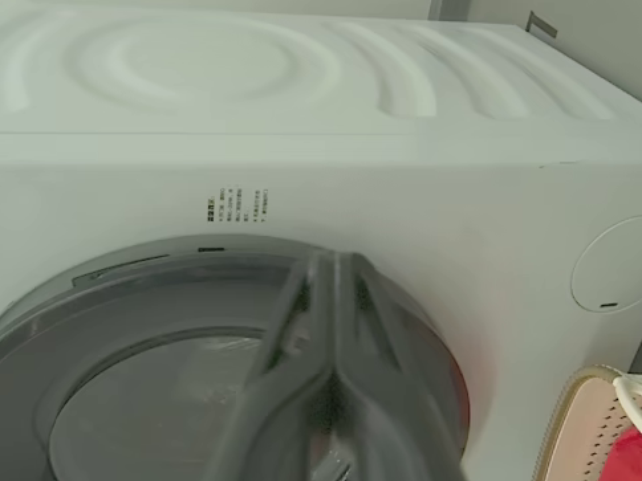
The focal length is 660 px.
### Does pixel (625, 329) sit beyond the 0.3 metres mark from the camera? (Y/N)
Y

